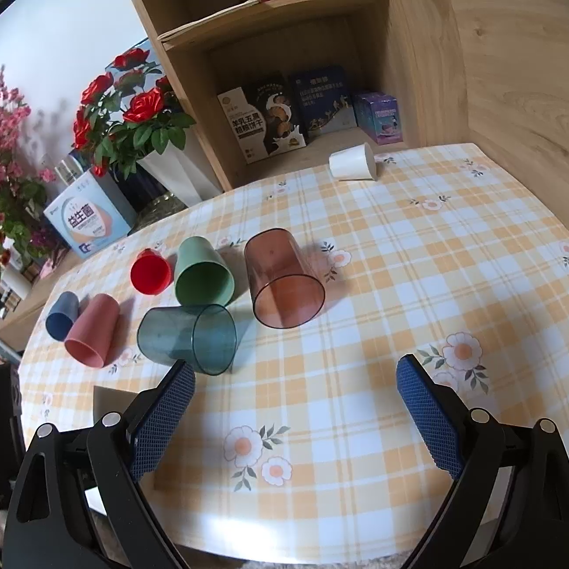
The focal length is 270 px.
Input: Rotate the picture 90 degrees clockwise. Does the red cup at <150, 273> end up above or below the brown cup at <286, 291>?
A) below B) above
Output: B)
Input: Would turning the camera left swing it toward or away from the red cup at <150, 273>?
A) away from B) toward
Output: B)
